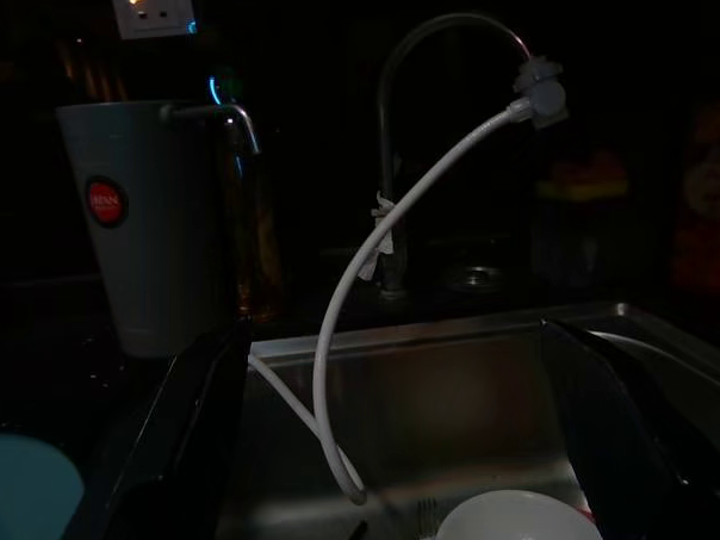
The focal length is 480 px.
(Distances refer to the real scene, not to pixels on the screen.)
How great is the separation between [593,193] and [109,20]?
0.550 m

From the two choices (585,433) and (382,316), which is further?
(382,316)

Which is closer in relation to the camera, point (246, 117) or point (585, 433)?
point (585, 433)

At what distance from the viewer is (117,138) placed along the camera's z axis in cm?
40.2

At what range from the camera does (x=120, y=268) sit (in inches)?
17.46

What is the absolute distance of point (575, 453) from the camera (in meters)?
0.092

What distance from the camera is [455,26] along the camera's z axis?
0.445m

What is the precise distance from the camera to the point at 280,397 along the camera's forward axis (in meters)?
0.493

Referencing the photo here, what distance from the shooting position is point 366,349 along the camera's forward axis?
50.5 cm

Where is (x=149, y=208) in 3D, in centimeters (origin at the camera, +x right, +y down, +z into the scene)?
(-18.7, -5.5, 42.3)

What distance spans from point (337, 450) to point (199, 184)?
269mm

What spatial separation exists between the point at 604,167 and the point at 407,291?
0.258m

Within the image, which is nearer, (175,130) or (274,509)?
(175,130)

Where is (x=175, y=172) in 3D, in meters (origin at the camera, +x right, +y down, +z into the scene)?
(-0.165, -0.088, 0.428)

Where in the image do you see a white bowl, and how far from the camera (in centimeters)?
(520,522), 48.0 centimeters

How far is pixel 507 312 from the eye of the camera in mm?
525

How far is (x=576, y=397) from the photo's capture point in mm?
89

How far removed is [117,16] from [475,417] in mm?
573
